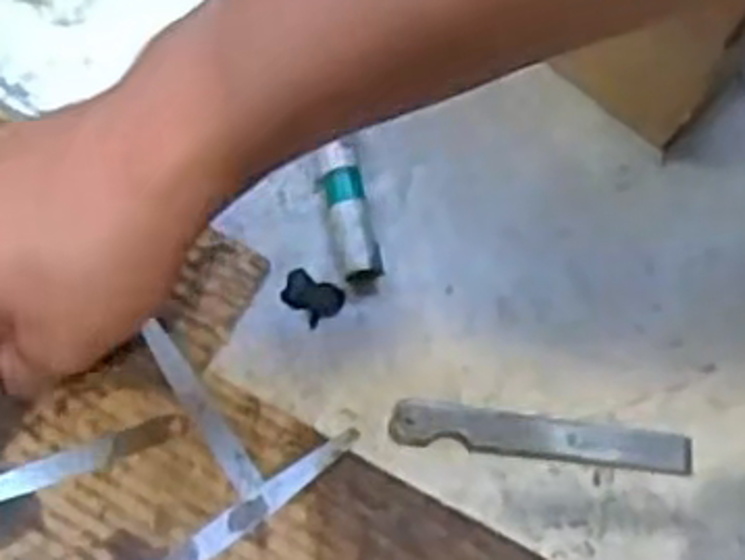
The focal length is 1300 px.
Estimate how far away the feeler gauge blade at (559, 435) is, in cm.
46.3
